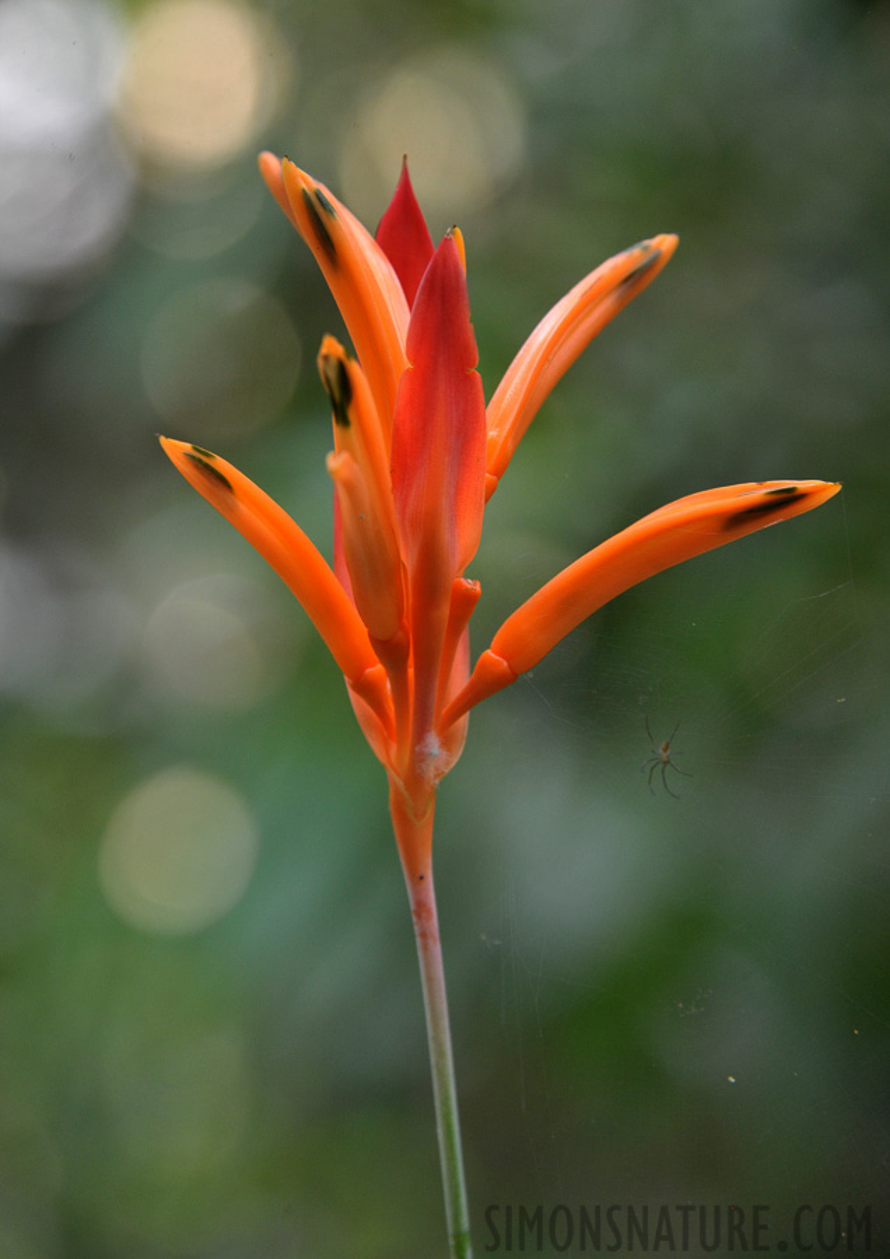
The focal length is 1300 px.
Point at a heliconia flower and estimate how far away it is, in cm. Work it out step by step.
Pixel: (441, 484)
Edges: (407, 176), (424, 870)
Apparent size = √((424 − 407)² + (870 − 176)²) = 694 px
Actual size ≈ 8.4 cm
Distance from the camera = focal length × actual size ÷ apparent size = 1300 × 8.4 ÷ 694 = 15.7 cm
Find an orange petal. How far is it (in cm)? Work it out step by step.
Pixel: (633, 568)
Edges: (442, 716), (829, 481)
Apparent size = √((829 − 442)² + (716 − 481)²) = 453 px
Actual size ≈ 5.4 cm
Distance from the camera = focal length × actual size ÷ apparent size = 1300 × 5.4 ÷ 453 = 15.5 cm
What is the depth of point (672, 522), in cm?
15.4
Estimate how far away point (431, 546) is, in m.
0.152
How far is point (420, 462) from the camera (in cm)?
14.9
